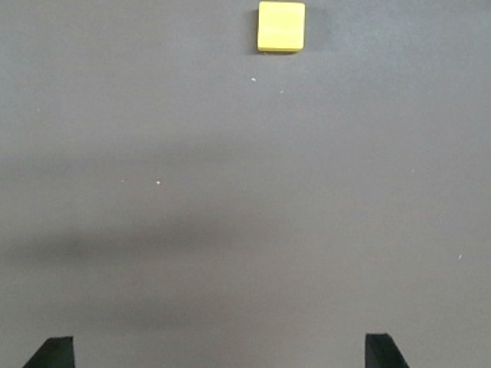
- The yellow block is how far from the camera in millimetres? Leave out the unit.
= 534
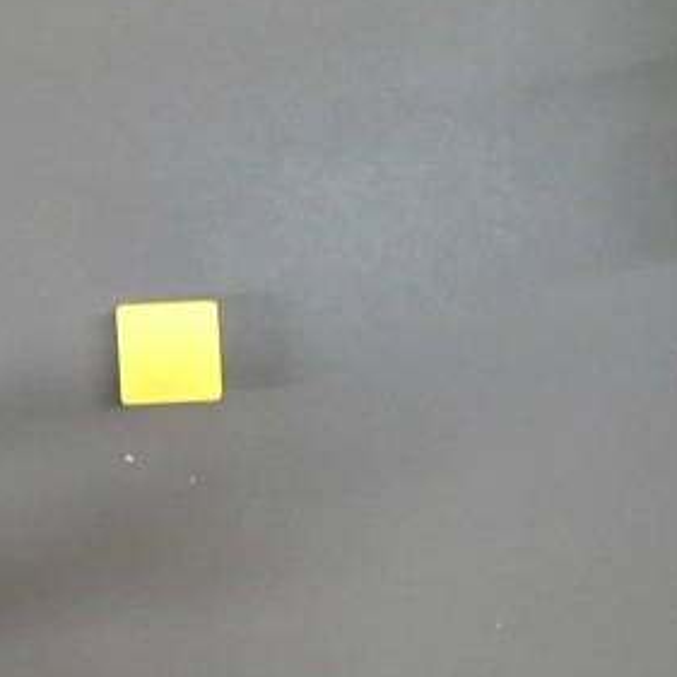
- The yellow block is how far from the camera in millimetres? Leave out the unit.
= 456
